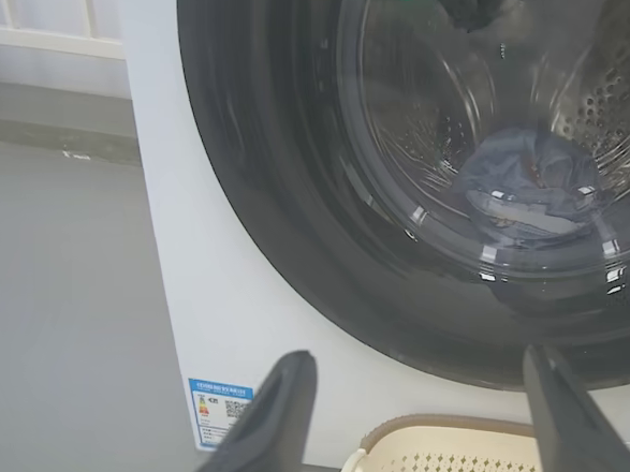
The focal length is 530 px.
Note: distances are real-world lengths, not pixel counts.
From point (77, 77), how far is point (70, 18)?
0.17 meters

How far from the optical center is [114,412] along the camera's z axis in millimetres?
708

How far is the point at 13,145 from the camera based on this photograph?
1460 mm

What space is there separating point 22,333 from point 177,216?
1.648ft

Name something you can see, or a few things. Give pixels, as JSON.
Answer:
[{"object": "clothes", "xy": [532, 183]}]

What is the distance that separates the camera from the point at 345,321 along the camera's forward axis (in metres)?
0.44

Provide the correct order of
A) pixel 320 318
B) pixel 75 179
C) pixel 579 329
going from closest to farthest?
pixel 579 329
pixel 320 318
pixel 75 179

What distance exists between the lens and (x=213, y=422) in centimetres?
59.5

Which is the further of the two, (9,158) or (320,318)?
(9,158)

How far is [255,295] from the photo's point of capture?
498mm

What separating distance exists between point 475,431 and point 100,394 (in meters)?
0.50

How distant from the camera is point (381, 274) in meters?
0.42

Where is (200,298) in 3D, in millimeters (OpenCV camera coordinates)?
(-102, 60, 515)

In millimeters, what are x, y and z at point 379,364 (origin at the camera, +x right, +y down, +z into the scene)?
(62, 125, 501)

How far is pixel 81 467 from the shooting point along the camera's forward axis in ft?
2.08

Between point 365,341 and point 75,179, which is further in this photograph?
point 75,179

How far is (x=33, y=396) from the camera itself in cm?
73.5

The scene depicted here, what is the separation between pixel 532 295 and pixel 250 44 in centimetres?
27.4
